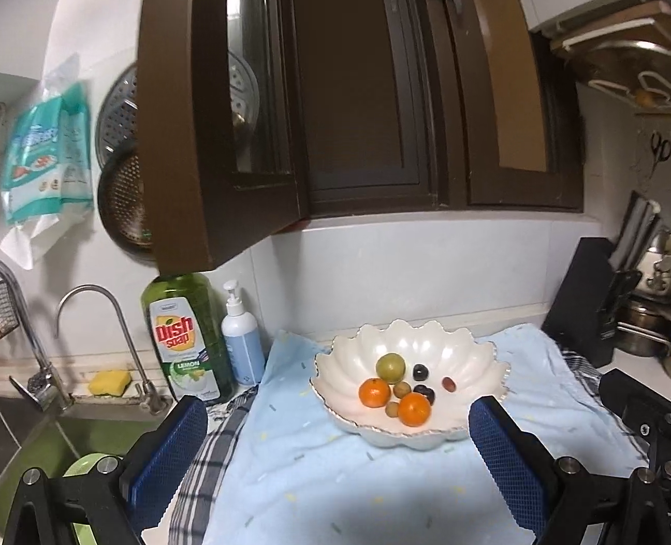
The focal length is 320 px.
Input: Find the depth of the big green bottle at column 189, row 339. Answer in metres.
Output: 0.426 metres.
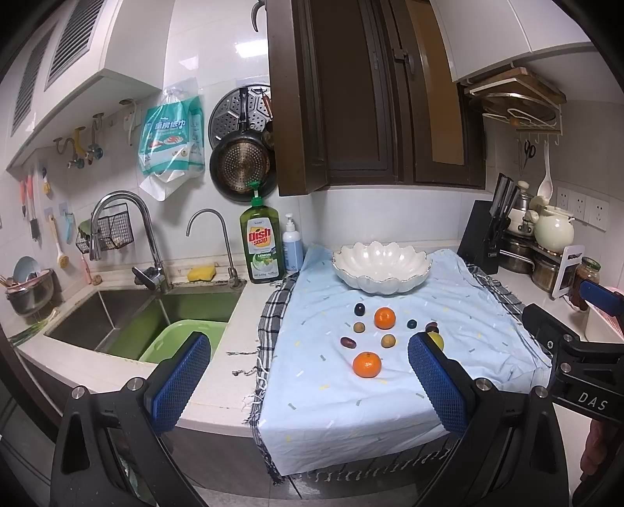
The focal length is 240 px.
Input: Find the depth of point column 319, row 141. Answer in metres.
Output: 0.633 metres.
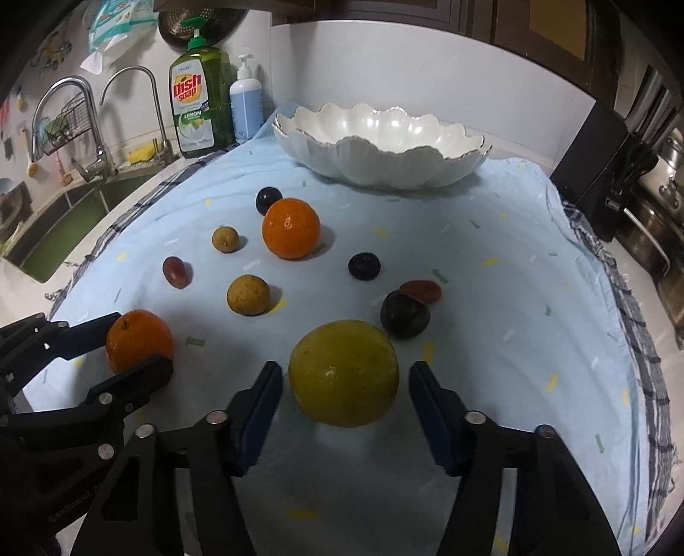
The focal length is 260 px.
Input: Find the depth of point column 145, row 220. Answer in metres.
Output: 0.231 metres.
